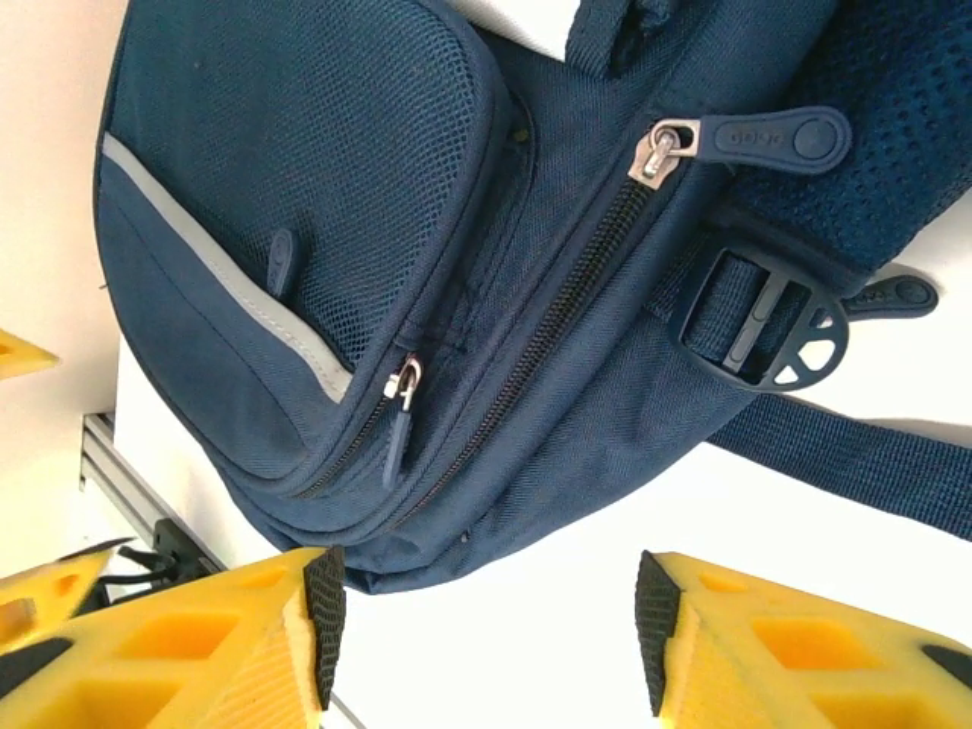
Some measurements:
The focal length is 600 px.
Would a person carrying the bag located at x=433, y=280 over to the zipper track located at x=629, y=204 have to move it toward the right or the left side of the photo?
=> right
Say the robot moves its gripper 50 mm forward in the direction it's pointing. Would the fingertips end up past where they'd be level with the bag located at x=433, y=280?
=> No.
